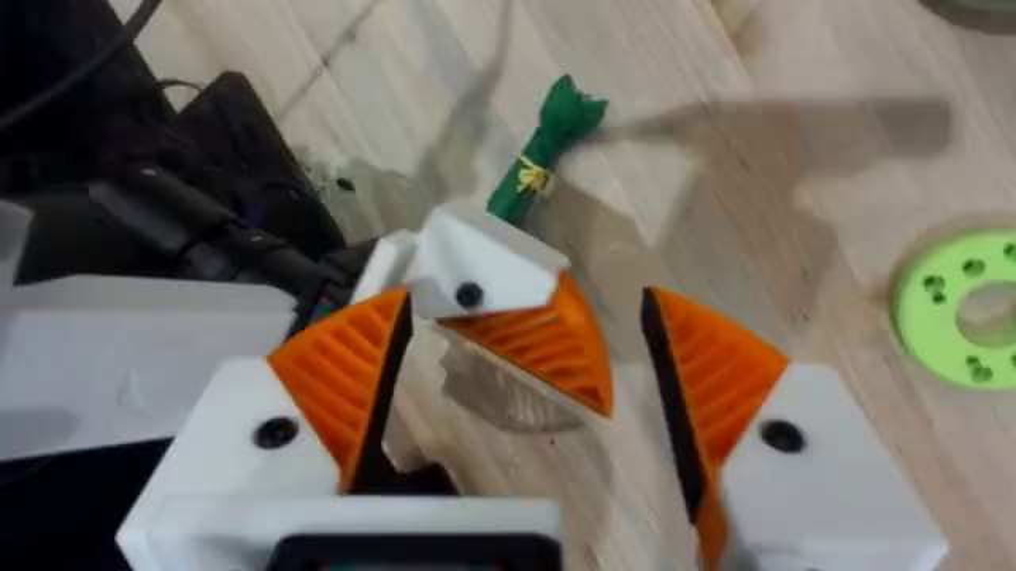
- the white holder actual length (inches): 2.4
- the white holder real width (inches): 1.6
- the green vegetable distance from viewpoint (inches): 13.8
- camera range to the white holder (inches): 7.9
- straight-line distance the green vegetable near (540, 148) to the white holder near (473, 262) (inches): 6.6
